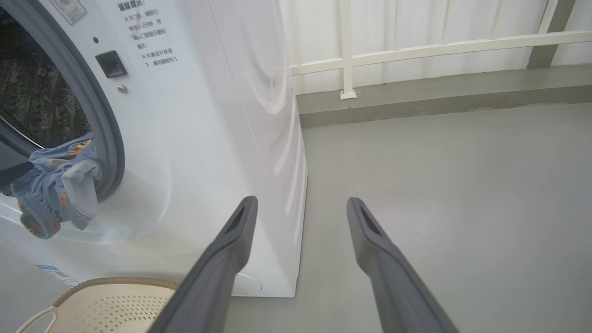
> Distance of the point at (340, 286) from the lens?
Roughly 0.46 m.
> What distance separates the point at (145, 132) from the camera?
Roughly 0.24 m.
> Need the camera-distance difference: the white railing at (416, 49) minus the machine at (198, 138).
Roughly 0.70 m.
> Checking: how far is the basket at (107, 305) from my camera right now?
Roughly 0.44 m.
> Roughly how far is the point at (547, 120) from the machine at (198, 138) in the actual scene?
Roughly 1.10 m.
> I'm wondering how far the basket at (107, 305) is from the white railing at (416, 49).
Roughly 1.27 m.
